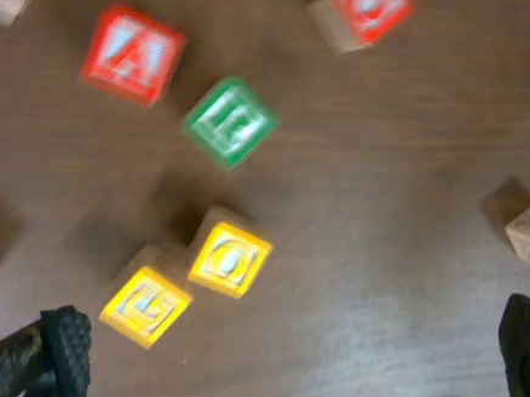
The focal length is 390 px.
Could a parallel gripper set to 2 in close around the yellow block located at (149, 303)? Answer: yes
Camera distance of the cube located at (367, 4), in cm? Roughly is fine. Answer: ~18 cm
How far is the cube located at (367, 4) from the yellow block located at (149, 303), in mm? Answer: ~175 mm
